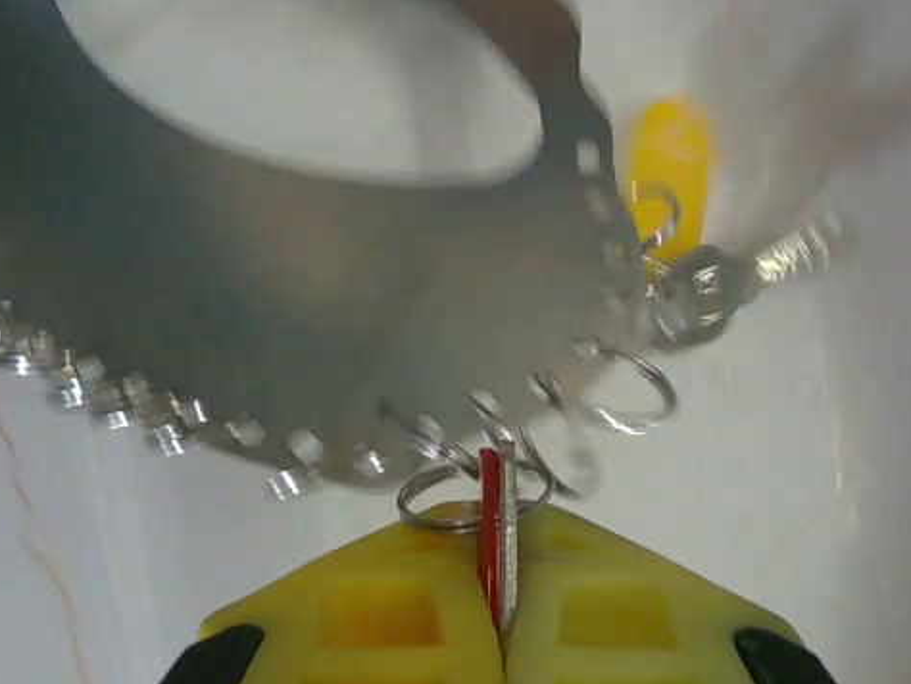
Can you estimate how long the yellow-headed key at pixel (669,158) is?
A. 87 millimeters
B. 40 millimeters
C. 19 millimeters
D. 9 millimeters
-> B
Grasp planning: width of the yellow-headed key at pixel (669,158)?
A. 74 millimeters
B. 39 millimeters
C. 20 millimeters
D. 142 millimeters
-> C
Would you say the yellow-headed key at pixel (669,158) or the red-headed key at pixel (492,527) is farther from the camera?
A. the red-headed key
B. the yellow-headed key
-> B
